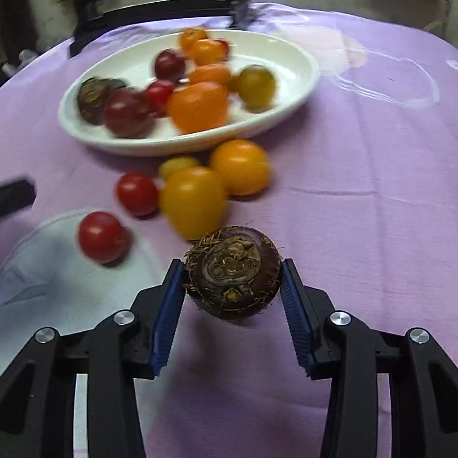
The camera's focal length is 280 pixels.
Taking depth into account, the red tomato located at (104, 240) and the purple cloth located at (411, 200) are twenty centimetres apart.
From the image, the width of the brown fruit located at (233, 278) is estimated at four centimetres.
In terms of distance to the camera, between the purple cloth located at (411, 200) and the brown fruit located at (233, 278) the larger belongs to the purple cloth.
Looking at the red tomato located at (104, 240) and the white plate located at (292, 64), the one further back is the white plate.
